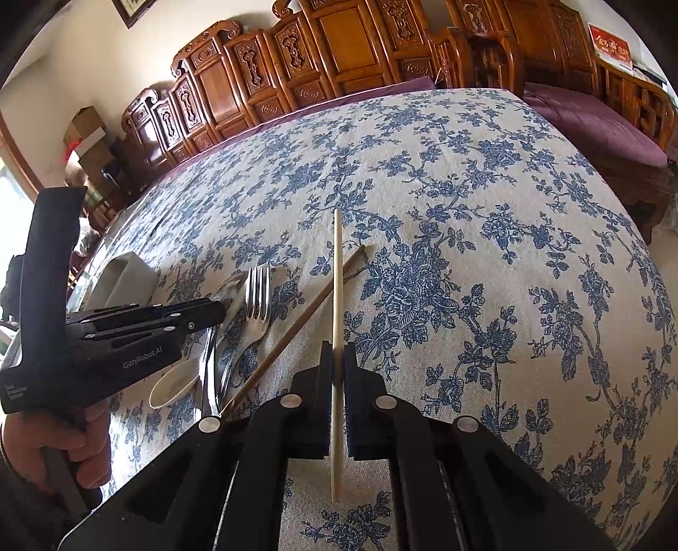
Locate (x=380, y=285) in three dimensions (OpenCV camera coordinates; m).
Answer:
(0.029, 0.000, 0.172)

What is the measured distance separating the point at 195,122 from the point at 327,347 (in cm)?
160.3

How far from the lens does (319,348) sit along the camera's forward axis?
6.35 inches

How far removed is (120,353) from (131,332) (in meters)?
0.03

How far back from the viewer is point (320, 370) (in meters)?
0.10

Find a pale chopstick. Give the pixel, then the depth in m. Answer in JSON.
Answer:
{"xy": [337, 276], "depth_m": 0.157}

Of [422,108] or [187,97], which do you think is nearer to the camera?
[422,108]

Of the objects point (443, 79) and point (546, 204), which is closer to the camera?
point (546, 204)

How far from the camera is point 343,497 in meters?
0.10

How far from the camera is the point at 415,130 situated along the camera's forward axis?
0.946 feet

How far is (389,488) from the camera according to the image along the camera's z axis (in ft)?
0.33

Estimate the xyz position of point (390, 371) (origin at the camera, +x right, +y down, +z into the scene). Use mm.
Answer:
(30, 48, 137)

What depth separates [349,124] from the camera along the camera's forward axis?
1.197ft

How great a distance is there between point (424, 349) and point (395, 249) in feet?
0.26

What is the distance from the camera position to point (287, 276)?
8.13 inches

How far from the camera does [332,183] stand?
26.6 cm

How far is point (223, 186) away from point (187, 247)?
5.47 inches

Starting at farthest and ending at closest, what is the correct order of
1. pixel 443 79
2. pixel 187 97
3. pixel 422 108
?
pixel 187 97, pixel 443 79, pixel 422 108
